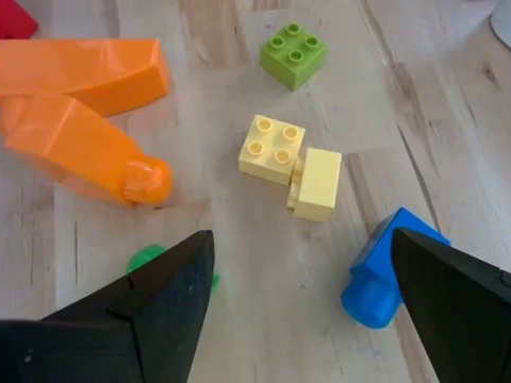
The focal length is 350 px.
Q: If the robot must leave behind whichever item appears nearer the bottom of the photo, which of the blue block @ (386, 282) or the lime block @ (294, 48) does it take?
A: the lime block
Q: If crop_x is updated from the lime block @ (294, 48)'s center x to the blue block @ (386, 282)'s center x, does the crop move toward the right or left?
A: right
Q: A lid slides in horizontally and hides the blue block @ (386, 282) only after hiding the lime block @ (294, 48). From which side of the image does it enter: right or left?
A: left
